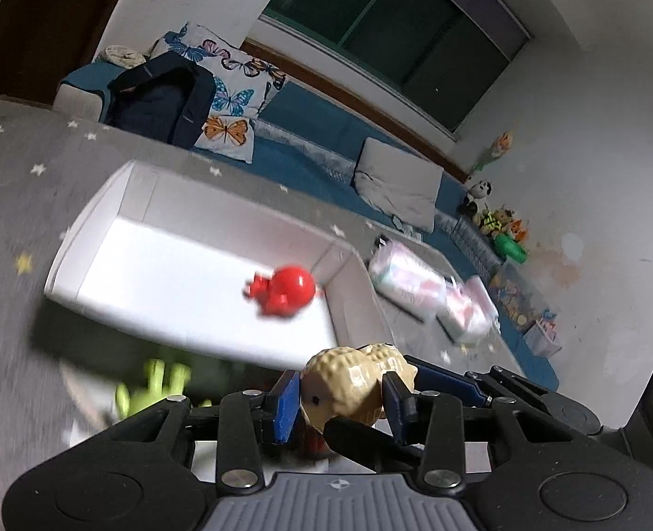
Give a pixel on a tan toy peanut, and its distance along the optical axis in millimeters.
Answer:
[348,387], 142 millimeters

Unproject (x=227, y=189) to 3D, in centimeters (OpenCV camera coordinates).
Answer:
(-15.2, -11.9, 51.4)

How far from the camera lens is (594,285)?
1.684m

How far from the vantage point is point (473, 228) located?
2.317m

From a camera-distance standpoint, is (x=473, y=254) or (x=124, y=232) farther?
(x=473, y=254)

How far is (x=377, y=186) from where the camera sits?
201.3 centimetres

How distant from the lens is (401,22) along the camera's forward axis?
87.82 inches

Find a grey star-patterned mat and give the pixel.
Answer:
[12,177]

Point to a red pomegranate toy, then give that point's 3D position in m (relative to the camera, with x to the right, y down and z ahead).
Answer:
[288, 291], at (-0.037, 0.025, 0.339)

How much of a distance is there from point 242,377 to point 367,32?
279.9 cm

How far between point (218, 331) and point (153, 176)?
0.167m

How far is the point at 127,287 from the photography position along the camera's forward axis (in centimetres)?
27.4

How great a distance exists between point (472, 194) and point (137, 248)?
8.524 feet

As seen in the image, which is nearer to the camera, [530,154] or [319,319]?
[319,319]

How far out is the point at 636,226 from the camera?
1.502 meters

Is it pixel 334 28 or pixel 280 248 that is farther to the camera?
pixel 334 28

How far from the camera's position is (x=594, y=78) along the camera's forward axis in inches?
71.72

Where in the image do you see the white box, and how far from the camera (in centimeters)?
[105,195], 24.9 centimeters

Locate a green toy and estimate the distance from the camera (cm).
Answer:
[152,387], 18.7 cm

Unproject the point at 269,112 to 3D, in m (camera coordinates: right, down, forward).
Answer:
(-0.304, -0.818, 1.718)

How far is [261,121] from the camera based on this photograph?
1729 mm

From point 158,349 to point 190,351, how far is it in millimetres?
21
